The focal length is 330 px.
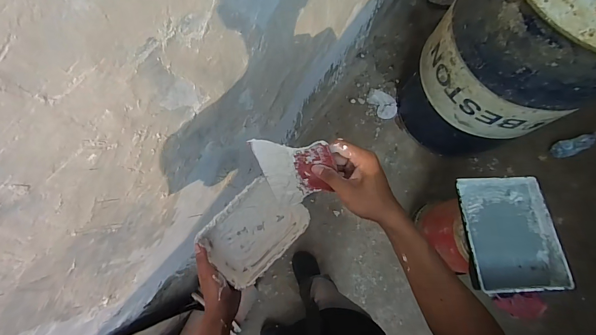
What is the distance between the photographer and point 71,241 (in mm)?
522

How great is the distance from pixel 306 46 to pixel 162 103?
21.82 inches

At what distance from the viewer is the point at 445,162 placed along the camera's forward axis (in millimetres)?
1697

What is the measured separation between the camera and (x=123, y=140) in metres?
0.49

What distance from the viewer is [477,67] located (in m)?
1.06

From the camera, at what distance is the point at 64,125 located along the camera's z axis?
1.257 ft

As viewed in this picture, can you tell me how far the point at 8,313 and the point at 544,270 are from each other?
138.4 centimetres

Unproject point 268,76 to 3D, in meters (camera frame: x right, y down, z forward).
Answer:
(-0.076, -0.233, 0.840)

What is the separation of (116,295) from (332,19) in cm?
97.9

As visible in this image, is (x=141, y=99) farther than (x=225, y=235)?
No

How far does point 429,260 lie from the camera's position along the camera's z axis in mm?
405

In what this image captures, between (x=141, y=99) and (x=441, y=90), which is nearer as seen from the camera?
(x=141, y=99)

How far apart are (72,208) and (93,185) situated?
42mm

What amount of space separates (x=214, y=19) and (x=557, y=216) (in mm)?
2111

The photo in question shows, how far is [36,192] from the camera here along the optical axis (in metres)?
0.41

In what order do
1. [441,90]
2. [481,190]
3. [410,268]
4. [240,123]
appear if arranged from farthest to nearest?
[441,90]
[481,190]
[240,123]
[410,268]

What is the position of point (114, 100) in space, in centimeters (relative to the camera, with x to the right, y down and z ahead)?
(-24.0, -8.7, 42.8)

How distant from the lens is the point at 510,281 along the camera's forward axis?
42.09 inches

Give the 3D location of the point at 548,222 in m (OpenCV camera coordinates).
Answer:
(0.840, 0.186, 1.100)

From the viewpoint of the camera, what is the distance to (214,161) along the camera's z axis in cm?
86.8

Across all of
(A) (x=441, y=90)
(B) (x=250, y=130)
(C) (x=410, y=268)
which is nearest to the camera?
(C) (x=410, y=268)

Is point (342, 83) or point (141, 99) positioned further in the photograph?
point (342, 83)

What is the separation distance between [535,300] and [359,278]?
0.81 meters
